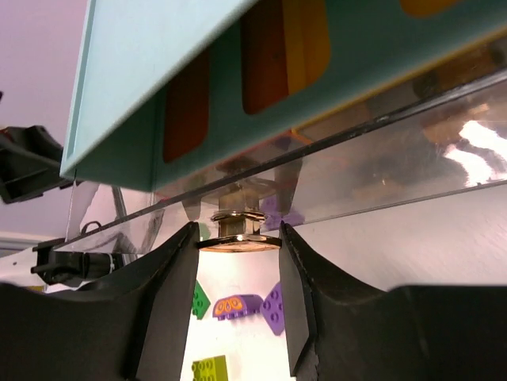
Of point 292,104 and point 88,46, point 292,104 is lower.
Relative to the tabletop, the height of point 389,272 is 0.0cm.
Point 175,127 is 16.0cm above the tabletop.
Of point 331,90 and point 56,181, point 331,90 is lower.
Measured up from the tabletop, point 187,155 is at 16.0cm.
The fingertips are 18.6cm off the tabletop.
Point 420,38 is 15.9cm above the tabletop.
